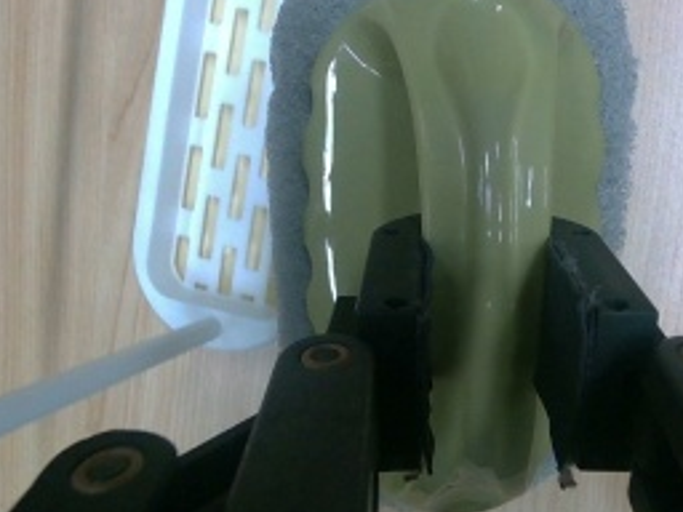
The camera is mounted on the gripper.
Give a pixel on a white slotted tray, and its distance along the optical axis in centimeters. Write "not visible" for anything that's not in the picture. x=198, y=153, 20.9 centimetres
For this image, determine the depth of the point at x=6, y=252. [centimeters] Leave out the unit. 25.3
